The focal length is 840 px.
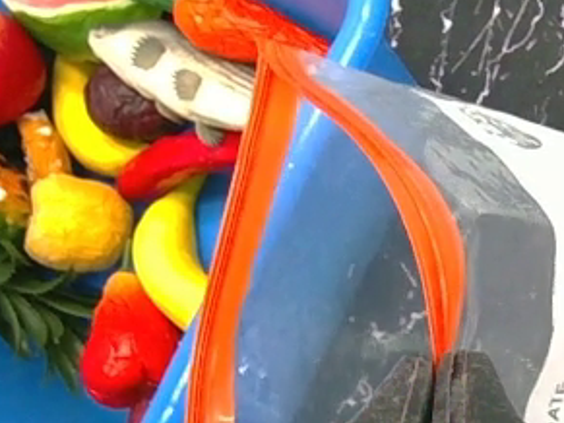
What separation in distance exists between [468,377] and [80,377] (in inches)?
17.83

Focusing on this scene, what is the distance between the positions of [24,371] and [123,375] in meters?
0.092

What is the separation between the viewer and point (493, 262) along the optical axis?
0.160m

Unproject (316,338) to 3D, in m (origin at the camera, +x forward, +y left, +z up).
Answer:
(0.205, -0.009, -0.031)

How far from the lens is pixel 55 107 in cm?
59.9

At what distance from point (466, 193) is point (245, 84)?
1.047 ft

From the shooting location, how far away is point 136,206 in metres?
0.567

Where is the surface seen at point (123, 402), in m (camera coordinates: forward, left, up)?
(0.491, 0.085, -0.106)

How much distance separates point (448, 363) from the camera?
13.3 cm

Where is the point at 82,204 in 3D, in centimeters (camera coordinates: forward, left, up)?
(54.2, 11.4, 0.3)

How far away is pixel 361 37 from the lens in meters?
0.351

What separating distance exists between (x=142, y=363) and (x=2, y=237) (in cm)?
14.1

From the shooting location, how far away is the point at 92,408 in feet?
1.746

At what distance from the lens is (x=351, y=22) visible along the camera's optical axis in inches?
13.95

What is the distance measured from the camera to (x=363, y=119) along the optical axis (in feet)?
0.557

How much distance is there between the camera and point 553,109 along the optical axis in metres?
0.425
